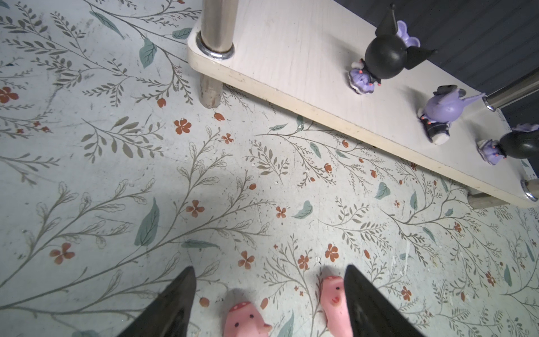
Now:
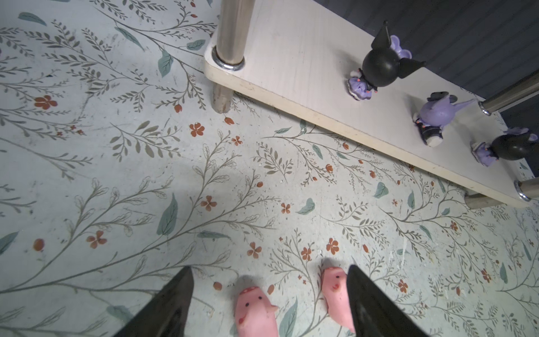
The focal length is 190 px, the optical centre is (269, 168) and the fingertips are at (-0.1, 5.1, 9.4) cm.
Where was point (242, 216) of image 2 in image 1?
[233, 222]
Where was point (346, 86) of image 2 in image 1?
[346, 79]
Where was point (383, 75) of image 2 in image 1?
[388, 66]
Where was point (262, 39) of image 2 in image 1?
[254, 25]
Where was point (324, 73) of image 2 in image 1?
[322, 64]
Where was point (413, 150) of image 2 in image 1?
[418, 149]
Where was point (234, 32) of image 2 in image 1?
[220, 13]
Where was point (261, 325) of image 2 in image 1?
out of view
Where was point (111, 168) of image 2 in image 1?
[82, 170]
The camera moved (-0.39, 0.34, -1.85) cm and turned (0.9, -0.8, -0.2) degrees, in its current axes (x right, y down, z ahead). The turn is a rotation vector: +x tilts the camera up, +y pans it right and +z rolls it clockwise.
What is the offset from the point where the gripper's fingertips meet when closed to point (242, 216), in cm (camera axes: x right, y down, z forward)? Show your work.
In image 1: (233, 222)
Lens distortion: small
Corrected for the turn = (233, 222) rotated by (-0.9, 0.8, 0.2) degrees = (235, 225)
Parallax in y = 225 - 216 = 9 px, too small to triangulate
Estimated depth ≈ 19.4 cm
Right of the camera ≈ -2.8 cm
Down from the camera ≈ 4.6 cm
Offset = (right, down, depth) - fingertips = (-2.8, 4.6, 19.4) - (-0.1, 5.1, 9.4) = (-2.7, -0.5, 10.0) cm
Between the fingers? no
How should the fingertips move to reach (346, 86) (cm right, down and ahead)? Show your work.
In image 1: (346, 79)
Lens distortion: small
Corrected for the turn = (346, 79) rotated by (-0.9, 0.8, 0.2) degrees = (349, 82)
Parallax in y = 82 - 86 = -4 px, too small to triangulate
Estimated depth ≈ 22.7 cm
Right of the camera ≈ 9.1 cm
Down from the camera ≈ -9.1 cm
Offset = (right, down, depth) - fingertips = (9.1, -9.1, 22.7) - (-0.1, 5.1, 9.4) = (9.2, -14.2, 13.3) cm
Between the fingers? no
